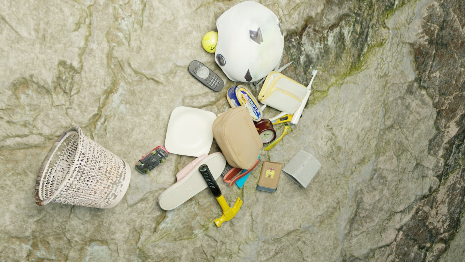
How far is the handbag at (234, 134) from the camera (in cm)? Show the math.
Edge pixels: (224, 112), (249, 169)
Actual span across the view ≈ 20.5 cm
Span in the image = √((249 − 224)² + (169 − 112)²) = 62 px
Focal length ≈ 330 px
Depth = focal length × actual span / span in the image = 330 × 20.5 / 62 = 109.1 cm
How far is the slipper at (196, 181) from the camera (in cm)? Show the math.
Edge pixels: (162, 209), (224, 156)
Actual span across the view ≈ 27.6 cm
Span in the image = √((224 − 162)² + (209 − 156)²) = 82 px
Depth = focal length × actual span / span in the image = 330 × 27.6 / 82 = 111.1 cm
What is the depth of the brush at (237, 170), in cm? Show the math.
Edge pixels: (226, 182), (258, 159)
Actual span across the view ≈ 14.3 cm
Span in the image = √((258 − 226)² + (182 − 159)²) = 39 px
Depth = focal length × actual span / span in the image = 330 × 14.3 / 39 = 121.0 cm
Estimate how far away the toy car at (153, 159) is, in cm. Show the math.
Edge pixels: (138, 170), (166, 149)
Actual span across the view ≈ 11.4 cm
Span in the image = √((166 − 138)² + (170 − 149)²) = 35 px
Depth = focal length × actual span / span in the image = 330 × 11.4 / 35 = 107.5 cm
